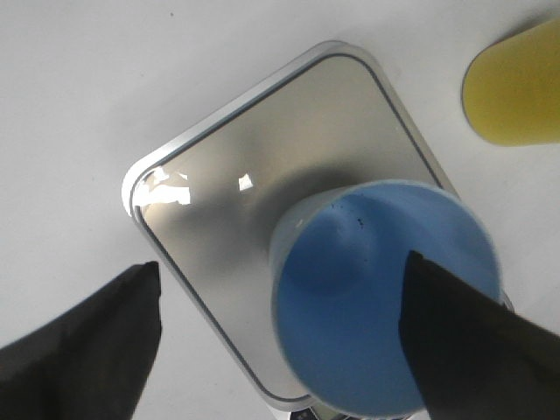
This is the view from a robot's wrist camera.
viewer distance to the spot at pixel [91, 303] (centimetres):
9
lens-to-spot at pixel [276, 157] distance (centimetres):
21
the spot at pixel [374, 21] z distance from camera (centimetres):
25
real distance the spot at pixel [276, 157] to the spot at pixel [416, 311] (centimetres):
12
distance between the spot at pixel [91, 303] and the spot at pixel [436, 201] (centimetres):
11
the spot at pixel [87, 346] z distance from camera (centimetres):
7
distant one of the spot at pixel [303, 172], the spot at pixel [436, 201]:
spot at pixel [303, 172]
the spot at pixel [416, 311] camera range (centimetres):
11
